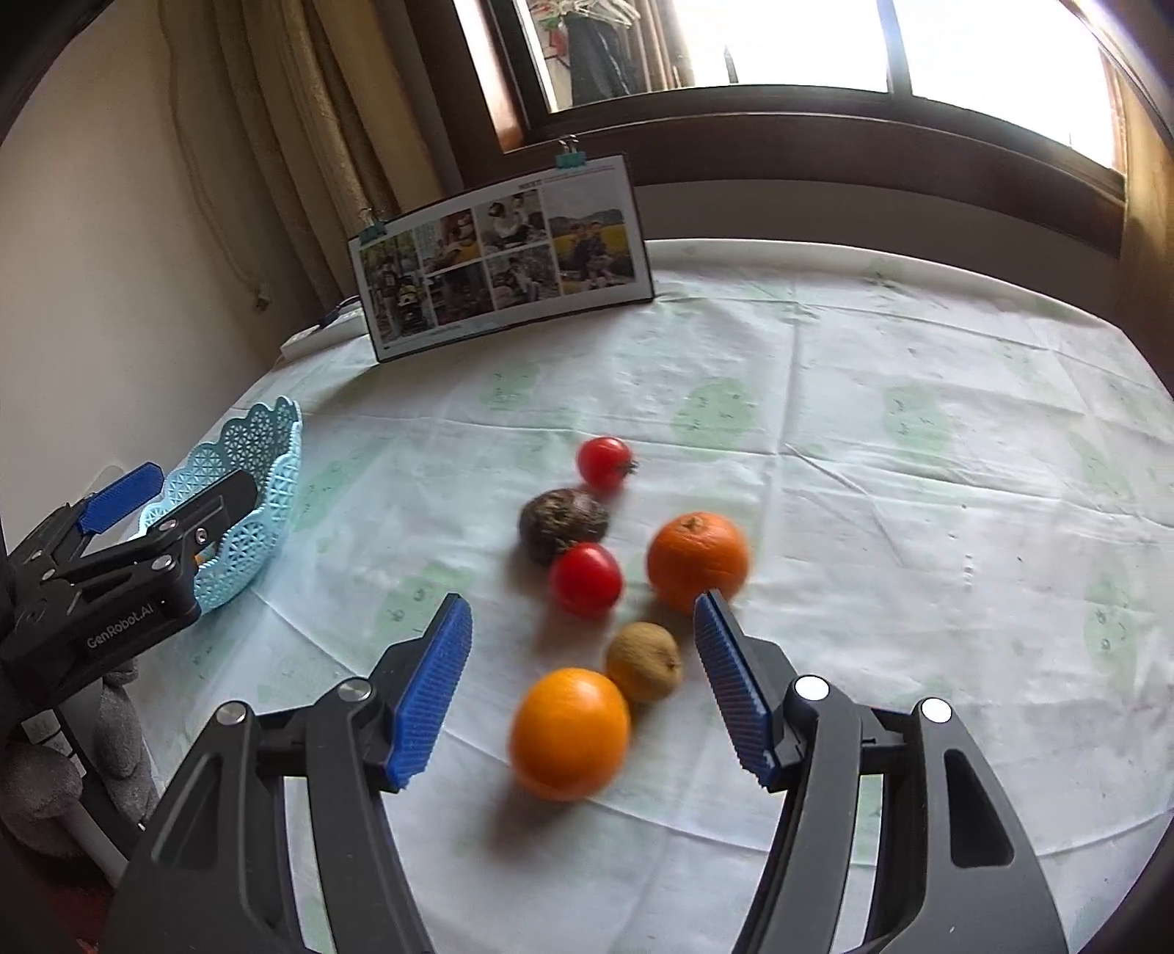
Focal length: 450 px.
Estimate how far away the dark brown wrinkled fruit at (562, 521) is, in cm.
19.4
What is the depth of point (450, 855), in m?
0.12
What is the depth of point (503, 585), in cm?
19.8
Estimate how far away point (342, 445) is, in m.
0.33
